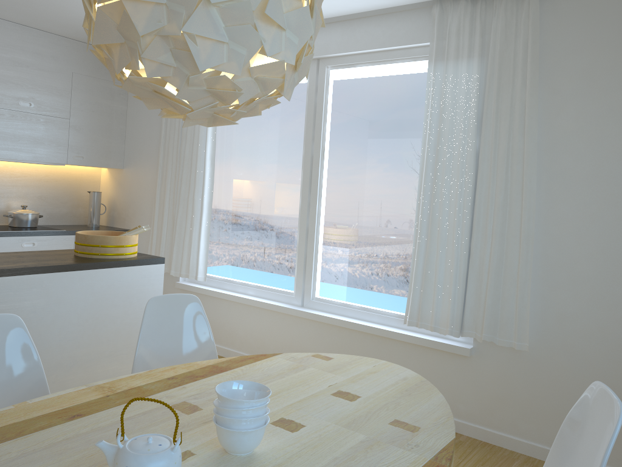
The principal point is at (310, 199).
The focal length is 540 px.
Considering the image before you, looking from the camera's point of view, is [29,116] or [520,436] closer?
[520,436]

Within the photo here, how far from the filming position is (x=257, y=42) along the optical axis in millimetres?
1236

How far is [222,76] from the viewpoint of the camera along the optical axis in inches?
49.2

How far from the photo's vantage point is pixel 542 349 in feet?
10.1

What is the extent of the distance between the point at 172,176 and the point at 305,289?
170cm

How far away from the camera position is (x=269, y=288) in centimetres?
438

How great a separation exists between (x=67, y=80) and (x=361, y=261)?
320 cm

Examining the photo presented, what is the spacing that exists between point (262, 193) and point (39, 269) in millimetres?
1999

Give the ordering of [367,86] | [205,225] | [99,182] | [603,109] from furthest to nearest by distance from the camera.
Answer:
1. [99,182]
2. [205,225]
3. [367,86]
4. [603,109]

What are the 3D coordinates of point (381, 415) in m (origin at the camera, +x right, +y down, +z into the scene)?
(0.23, 0.69, 1.73)

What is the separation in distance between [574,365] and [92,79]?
4641 mm

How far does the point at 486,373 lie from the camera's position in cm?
325

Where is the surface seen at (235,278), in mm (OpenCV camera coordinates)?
(-646, 677, 4629)

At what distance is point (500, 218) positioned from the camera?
3.14 m

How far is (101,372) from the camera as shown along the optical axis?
3.14m

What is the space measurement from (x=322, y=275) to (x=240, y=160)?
1.27 m

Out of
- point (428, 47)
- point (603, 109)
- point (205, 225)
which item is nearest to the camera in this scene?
point (603, 109)

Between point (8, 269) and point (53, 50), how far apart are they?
9.30 ft

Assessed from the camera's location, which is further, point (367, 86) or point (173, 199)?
point (173, 199)

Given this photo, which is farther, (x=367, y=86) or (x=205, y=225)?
(x=205, y=225)

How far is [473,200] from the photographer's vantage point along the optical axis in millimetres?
3296

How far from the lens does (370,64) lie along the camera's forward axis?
3887 millimetres

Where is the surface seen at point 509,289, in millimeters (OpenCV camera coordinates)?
(1149, 519, 3115)
